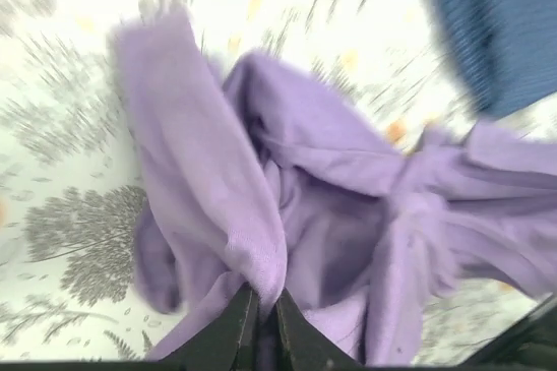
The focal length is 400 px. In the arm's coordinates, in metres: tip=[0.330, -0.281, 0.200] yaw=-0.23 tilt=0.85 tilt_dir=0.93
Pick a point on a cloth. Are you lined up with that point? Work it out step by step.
Cloth: pixel (523, 49)
Going straight down, the gripper lands at: (171, 243)
Error right in the picture ≈ 0.348 m
Error up in the picture ≈ 0.188 m
Picture right, in the arm's axes = (cos(yaw), sin(yaw)) = (cos(-0.23), sin(-0.23)) = (0.974, -0.228)
Picture up, in the arm's axes = (-sin(yaw), cos(yaw)) = (0.228, 0.974)
Move = error right · picture right + error up · picture up = 0.348 · (0.974, -0.228) + 0.188 · (0.228, 0.974) = (0.382, 0.104) m
Target = tip + move = (0.330, -0.281) + (0.382, 0.104) = (0.712, -0.177) m
Length of the move = √(0.382² + 0.104²) = 0.396 m
Lined up (within 0.02 m)? 0.396 ≥ 0.02, so no
